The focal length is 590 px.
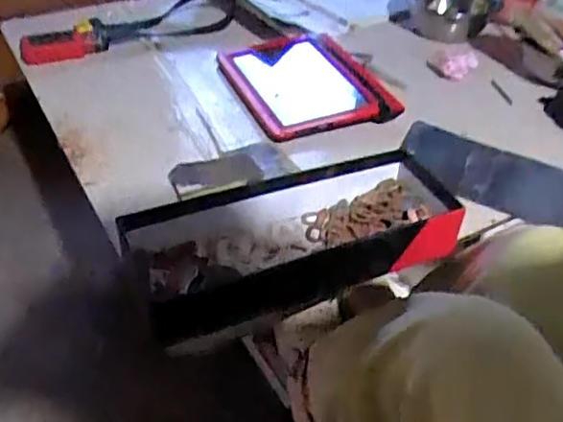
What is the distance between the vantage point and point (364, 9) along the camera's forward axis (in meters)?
1.146

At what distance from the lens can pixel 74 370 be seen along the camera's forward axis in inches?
38.65

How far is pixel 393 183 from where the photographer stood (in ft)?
2.296

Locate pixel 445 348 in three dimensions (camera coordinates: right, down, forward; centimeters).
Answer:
(12.9, 10.8, 46.4)

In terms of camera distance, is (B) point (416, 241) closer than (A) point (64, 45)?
Yes

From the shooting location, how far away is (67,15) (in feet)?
3.301

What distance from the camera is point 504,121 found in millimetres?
973

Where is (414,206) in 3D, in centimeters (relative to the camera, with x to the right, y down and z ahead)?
(15.1, -0.5, 66.9)

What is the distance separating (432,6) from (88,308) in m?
0.822

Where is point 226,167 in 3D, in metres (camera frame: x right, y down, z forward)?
(-0.070, -0.056, 0.757)

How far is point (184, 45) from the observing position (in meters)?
1.017

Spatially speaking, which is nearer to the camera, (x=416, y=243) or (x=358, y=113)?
(x=416, y=243)

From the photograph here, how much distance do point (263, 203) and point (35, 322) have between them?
1.797 feet

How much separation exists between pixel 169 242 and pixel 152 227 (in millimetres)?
23

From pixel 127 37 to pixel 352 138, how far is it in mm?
458

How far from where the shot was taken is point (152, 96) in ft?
2.791

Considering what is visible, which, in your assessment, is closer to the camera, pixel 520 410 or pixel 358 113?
pixel 520 410

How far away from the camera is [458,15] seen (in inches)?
38.47

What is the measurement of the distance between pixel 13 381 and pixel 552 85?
982 mm

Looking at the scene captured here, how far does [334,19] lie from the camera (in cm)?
112.2

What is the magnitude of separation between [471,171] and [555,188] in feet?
0.358

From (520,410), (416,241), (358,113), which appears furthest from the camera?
(358,113)

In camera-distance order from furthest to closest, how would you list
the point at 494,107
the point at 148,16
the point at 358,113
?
1. the point at 148,16
2. the point at 494,107
3. the point at 358,113
